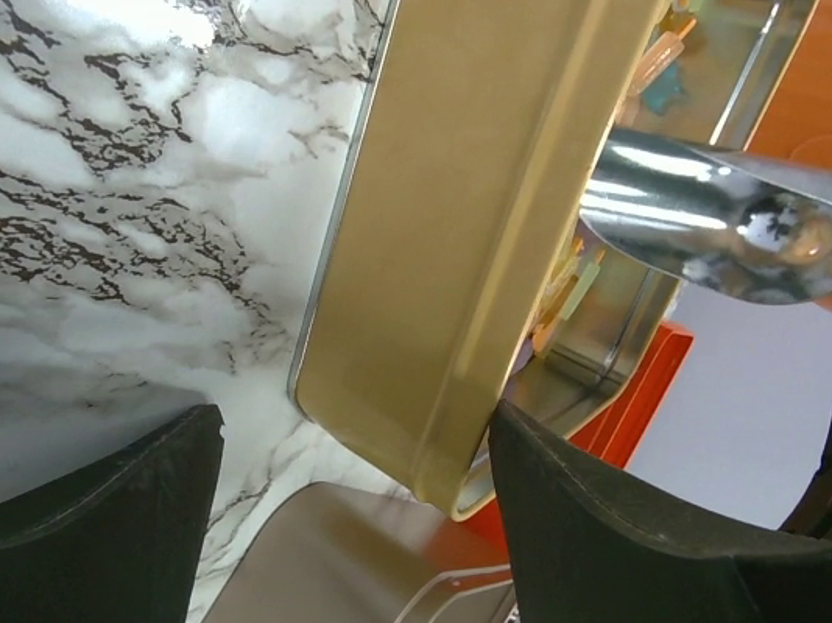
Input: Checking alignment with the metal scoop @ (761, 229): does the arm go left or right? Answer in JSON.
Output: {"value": "right"}
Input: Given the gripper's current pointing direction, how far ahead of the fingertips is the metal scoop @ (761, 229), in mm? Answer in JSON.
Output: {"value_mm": 60}
